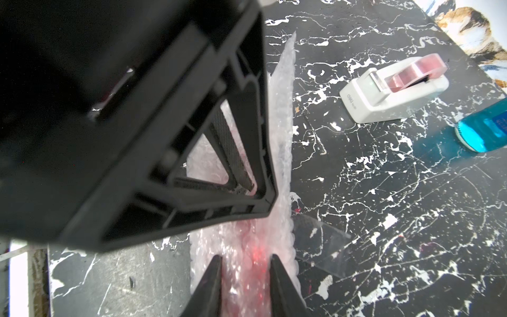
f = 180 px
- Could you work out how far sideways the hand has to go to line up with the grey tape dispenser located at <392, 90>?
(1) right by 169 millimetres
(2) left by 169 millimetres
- 1
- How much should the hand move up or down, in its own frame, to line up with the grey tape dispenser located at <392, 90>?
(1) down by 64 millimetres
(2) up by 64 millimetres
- 2
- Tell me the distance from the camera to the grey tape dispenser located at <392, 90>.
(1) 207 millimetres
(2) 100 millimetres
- 1
